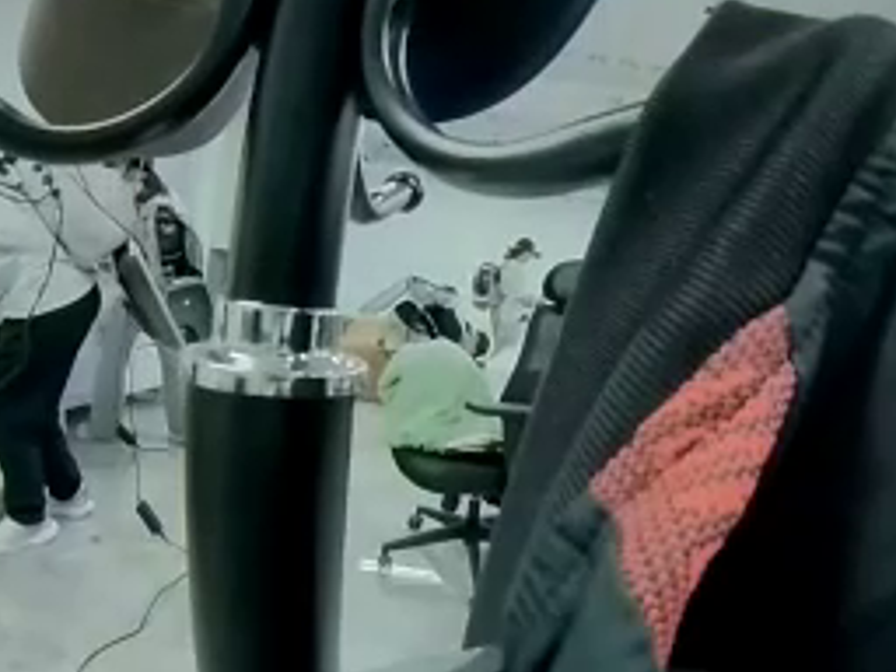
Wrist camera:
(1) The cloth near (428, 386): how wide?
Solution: 41.0 cm.
